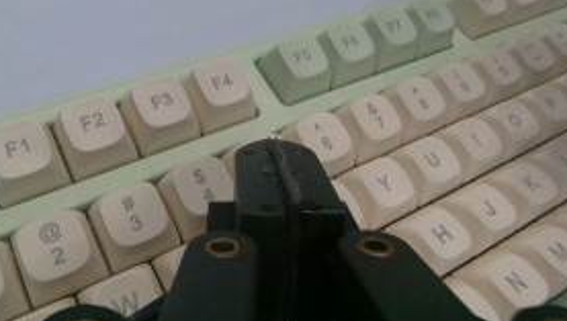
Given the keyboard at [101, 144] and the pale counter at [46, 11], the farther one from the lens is the pale counter.
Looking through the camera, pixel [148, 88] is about 5 inches away.
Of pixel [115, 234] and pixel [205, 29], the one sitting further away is pixel [205, 29].
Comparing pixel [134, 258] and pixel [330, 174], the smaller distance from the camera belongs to pixel [134, 258].
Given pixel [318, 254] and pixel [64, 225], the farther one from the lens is pixel [64, 225].
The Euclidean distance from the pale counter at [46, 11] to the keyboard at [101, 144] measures 4 inches.
